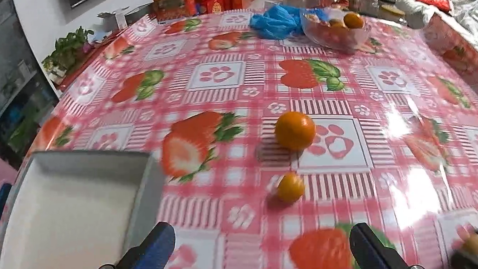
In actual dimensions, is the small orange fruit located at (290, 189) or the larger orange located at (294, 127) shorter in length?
the small orange fruit
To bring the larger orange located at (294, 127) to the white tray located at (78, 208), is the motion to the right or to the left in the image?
left
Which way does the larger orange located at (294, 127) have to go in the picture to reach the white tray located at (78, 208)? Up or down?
down
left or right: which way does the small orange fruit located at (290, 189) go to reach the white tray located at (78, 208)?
left
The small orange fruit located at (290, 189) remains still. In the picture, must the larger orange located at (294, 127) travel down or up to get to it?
down
